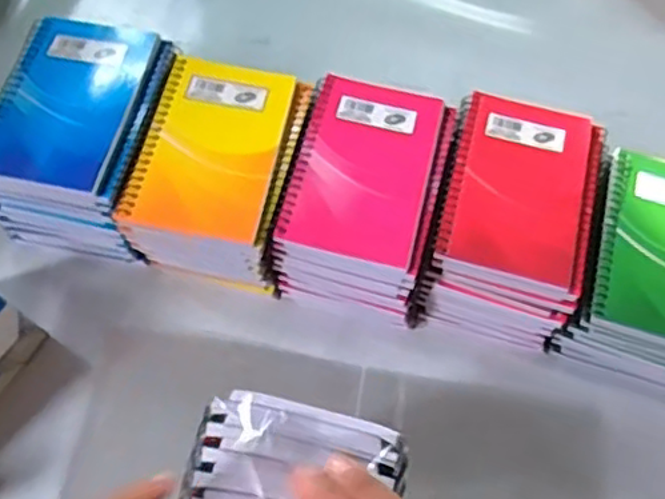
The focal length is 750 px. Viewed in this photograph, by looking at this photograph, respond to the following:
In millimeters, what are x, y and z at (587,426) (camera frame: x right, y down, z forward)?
(163, 113, 476)

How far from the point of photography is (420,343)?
503 millimetres

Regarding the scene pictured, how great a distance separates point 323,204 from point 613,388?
22.5 cm

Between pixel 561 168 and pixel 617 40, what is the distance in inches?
9.80

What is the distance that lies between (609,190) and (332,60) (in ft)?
0.919

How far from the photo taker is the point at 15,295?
528mm

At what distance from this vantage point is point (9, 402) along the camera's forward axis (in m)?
0.478

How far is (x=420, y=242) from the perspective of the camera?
44.3cm

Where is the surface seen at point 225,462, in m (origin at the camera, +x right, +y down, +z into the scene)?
(-0.048, 0.095, 0.335)

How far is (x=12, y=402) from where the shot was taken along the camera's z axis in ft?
1.573

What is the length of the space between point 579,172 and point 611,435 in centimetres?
16.7

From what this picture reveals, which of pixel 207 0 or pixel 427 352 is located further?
pixel 207 0

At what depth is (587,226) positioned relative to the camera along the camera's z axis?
45.5cm

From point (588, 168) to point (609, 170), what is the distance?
0.066 ft

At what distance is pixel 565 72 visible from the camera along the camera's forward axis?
2.116 ft

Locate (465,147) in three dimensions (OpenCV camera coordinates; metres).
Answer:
(0.085, -0.065, 0.474)

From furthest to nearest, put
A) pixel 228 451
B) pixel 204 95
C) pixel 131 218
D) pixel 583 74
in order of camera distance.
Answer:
pixel 583 74, pixel 204 95, pixel 131 218, pixel 228 451

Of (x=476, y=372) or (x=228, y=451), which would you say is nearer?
(x=228, y=451)

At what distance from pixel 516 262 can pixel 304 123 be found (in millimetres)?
159

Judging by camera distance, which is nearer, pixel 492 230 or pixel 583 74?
pixel 492 230

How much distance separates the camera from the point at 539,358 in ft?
1.639

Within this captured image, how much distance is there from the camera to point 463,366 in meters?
0.499

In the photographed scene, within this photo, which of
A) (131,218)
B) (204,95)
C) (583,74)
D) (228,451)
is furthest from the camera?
(583,74)
